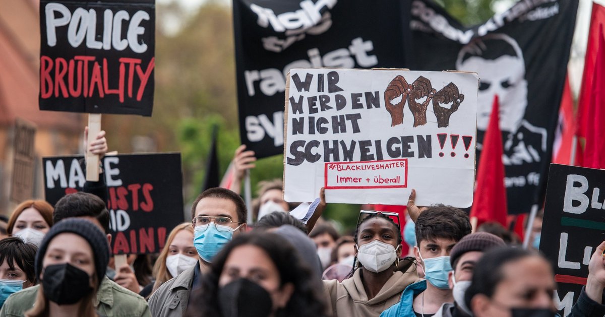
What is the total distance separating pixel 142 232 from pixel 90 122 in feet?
5.46

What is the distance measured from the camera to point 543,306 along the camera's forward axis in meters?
6.00

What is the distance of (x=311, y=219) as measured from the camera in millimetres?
10047

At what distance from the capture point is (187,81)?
76.1 meters

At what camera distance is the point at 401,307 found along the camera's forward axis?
892 centimetres

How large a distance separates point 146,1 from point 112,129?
64.1 m

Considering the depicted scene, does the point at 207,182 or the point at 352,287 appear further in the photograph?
the point at 207,182

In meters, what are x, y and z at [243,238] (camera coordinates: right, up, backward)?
(-0.25, -0.34, -6.64)

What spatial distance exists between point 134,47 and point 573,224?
13.2 feet

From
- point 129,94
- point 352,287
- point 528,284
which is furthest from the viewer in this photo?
point 129,94

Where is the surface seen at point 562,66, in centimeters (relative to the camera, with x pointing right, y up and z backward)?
(277, 98, -1641)

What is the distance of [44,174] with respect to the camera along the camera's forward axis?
13.3m

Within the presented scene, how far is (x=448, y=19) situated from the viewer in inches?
688

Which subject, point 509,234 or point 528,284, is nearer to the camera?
point 528,284

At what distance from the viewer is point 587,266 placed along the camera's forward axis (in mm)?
10156

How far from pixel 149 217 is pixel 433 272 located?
496cm

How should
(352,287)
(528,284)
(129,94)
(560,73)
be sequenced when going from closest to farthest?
(528,284) → (352,287) → (129,94) → (560,73)

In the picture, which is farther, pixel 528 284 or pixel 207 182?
pixel 207 182

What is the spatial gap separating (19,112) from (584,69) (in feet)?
155

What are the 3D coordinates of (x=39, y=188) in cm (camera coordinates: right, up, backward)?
(-995, -112, -5816)

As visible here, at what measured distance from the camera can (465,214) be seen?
935 cm

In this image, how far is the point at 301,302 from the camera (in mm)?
6500

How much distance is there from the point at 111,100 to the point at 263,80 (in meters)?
2.12
